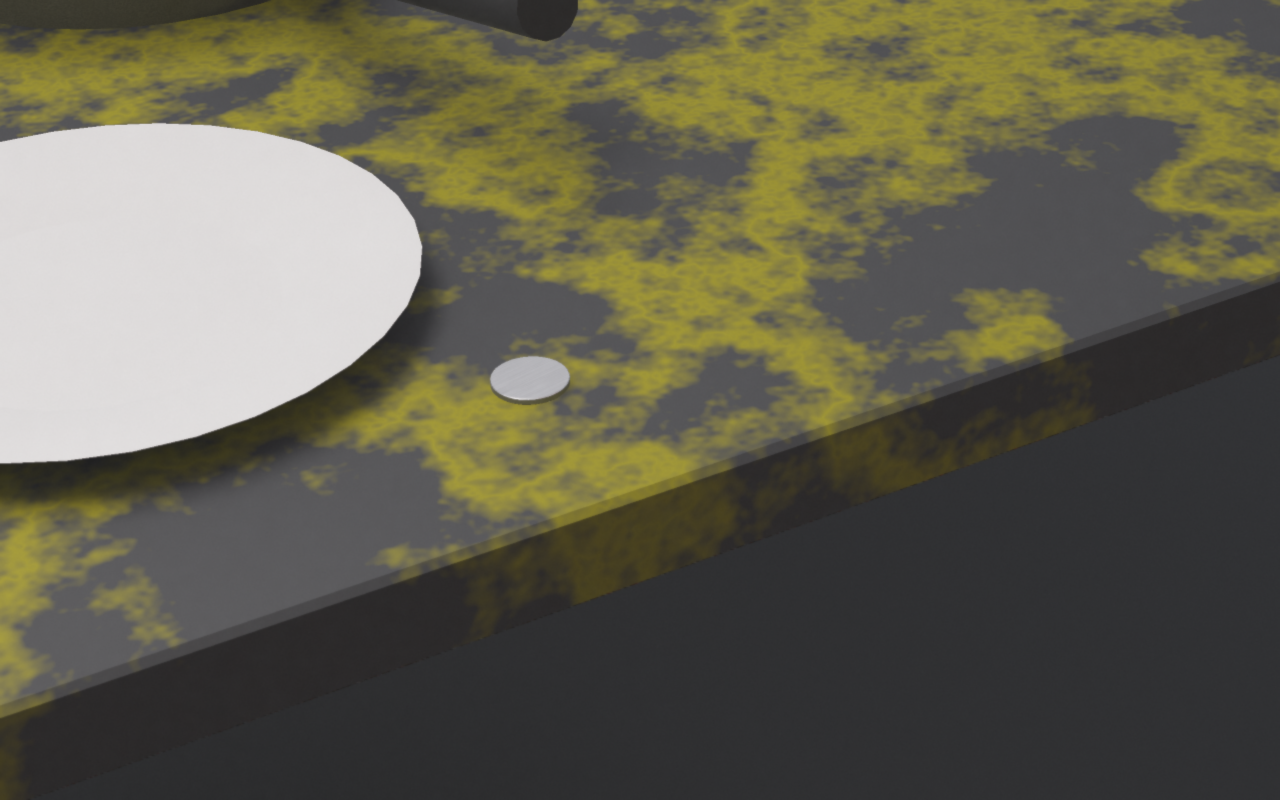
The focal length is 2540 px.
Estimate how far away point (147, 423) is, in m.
0.664
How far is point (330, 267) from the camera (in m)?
0.735
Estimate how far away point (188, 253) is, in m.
0.756
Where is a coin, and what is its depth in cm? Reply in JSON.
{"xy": [530, 380], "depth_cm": 69.6}
